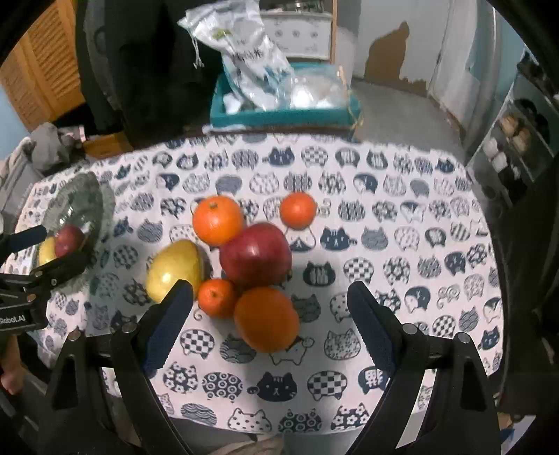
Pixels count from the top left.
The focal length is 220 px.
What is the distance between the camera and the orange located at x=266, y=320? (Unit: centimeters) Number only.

17

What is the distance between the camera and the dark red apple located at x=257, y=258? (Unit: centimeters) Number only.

20

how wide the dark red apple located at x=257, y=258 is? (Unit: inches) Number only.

3

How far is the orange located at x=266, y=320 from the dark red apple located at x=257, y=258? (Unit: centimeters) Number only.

6

